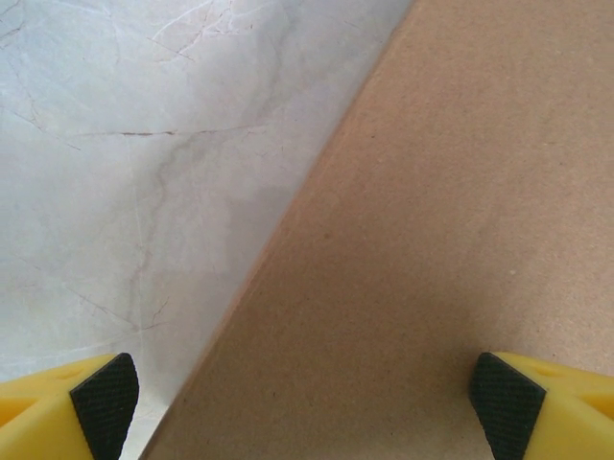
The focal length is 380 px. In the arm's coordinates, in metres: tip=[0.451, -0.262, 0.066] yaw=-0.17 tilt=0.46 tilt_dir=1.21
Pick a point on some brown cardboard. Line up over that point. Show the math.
Brown cardboard: at (444, 235)
Spot straight below the gripper: (304, 373)
Offset right in the picture ~ 0.032 m
Offset up in the picture ~ 0.034 m
Picture right, in the arm's axes = (cos(yaw), sin(yaw)) = (cos(-0.17), sin(-0.17)) = (0.986, -0.169)
Picture up, in the arm's axes = (-sin(yaw), cos(yaw)) = (0.169, 0.986)
Move = offset right * picture right + offset up * picture up = 0.032 * (0.986, -0.169) + 0.034 * (0.169, 0.986) = (0.037, 0.028) m
Target = tip + move = (0.451, -0.262) + (0.037, 0.028) = (0.488, -0.234) m
Distance to move = sqrt(0.037**2 + 0.028**2) = 0.046 m
Already lined up (within 0.02 m)? 0.046 >= 0.02, so no
